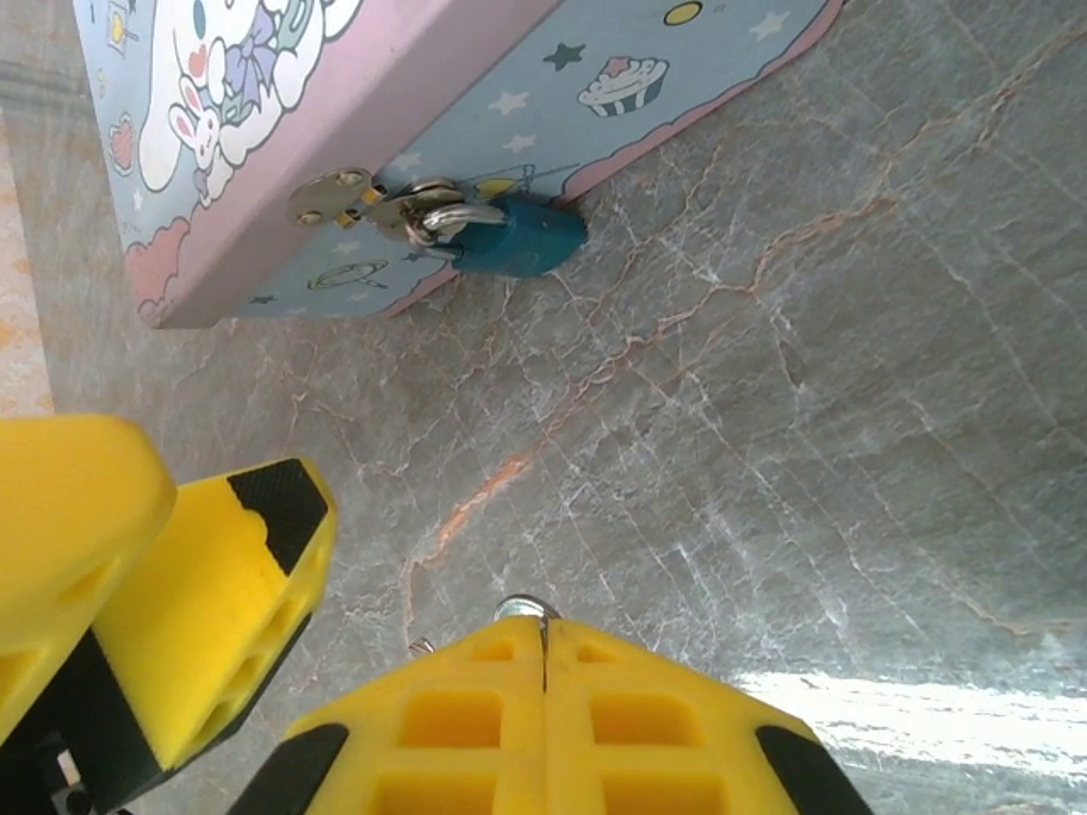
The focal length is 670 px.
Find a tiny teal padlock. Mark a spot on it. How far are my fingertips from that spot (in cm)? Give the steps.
Where the fingertips would meet: at (553, 651), depth ≈ 9.3 cm
Tiny teal padlock: at (534, 238), depth ≈ 15.6 cm
Forward = object depth - fingertip depth = 15.6 - 9.3 = 6.3 cm
Right of the fingertips ≈ -0.4 cm
Down from the fingertips ≈ -7.4 cm
Total distance = sqrt(forward^2 + right^2 + down^2) = sqrt(6.3^2 + (-0.4)^2 + (-7.4)^2) = 9.7 cm
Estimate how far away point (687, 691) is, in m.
0.07
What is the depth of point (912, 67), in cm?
11.6
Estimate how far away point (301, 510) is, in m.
0.14
